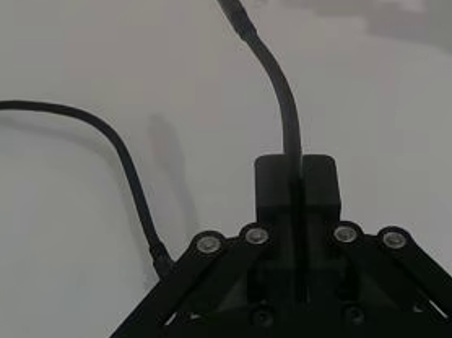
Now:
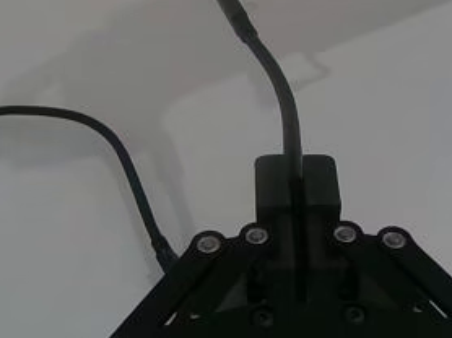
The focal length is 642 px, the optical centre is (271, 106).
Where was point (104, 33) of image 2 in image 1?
[110, 27]
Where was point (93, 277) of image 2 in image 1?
[92, 277]
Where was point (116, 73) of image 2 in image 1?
[120, 69]
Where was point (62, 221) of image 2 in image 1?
[62, 219]
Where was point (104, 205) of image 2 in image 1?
[106, 204]
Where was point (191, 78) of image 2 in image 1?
[197, 75]
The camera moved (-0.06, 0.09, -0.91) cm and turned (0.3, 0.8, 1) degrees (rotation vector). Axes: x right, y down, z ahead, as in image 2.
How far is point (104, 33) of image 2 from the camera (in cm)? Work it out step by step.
In image 1: (110, 27)
Lens distortion: small
Without the rotation = (110, 27) rotated by (-0.3, -0.8, -1) degrees = (99, 33)
Parallax in x = 99 - 104 = -5 px, too small to triangulate
Depth ≈ 39.1 cm
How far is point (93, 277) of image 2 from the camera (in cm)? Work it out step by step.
In image 1: (92, 277)
Lens distortion: small
Without the rotation = (92, 277) rotated by (-0.3, -0.8, -1) degrees = (85, 284)
Parallax in x = 85 - 93 = -8 px, too small to triangulate
Depth ≈ 27.7 cm
